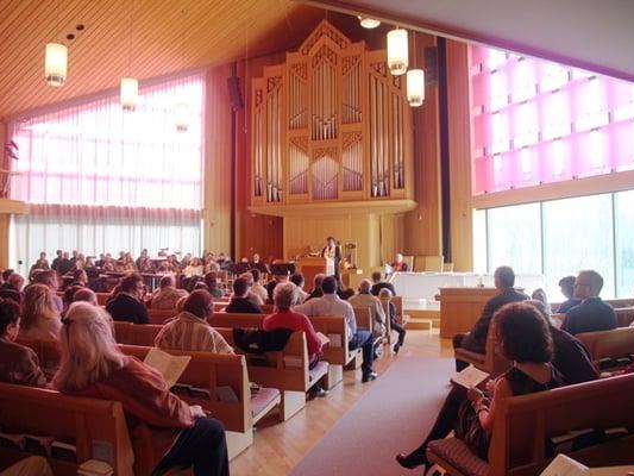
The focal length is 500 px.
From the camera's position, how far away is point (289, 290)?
390 centimetres

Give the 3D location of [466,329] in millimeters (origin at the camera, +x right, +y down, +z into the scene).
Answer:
(2105, 1278, 7055)

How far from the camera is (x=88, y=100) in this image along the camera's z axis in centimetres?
1269

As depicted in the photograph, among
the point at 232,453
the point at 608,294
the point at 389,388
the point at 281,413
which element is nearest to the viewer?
the point at 232,453

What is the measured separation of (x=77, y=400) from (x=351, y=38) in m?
13.5

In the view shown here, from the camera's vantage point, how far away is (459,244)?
11567 mm

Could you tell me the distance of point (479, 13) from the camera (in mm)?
2300

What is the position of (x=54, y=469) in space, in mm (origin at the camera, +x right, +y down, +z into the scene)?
(-1072, 944, 2055)

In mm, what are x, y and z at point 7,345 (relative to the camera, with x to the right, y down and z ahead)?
(-1556, 542, 2535)

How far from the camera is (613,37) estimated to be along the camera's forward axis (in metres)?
2.42

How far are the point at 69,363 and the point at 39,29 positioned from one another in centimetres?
896

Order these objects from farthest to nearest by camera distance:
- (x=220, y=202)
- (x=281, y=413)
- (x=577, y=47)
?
(x=220, y=202) > (x=281, y=413) > (x=577, y=47)

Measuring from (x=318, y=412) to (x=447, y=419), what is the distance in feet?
5.16

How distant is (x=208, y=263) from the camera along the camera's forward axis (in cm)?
1097

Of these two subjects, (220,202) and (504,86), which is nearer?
(504,86)

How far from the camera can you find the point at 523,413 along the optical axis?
6.19 ft

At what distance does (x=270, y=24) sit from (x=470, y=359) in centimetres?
1082

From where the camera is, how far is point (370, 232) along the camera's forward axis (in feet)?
39.5

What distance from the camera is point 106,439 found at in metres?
1.99

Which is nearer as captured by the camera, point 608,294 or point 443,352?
point 443,352

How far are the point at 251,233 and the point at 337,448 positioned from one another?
10846 mm

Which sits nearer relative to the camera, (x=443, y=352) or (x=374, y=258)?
(x=443, y=352)

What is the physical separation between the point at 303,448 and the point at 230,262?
8579 mm
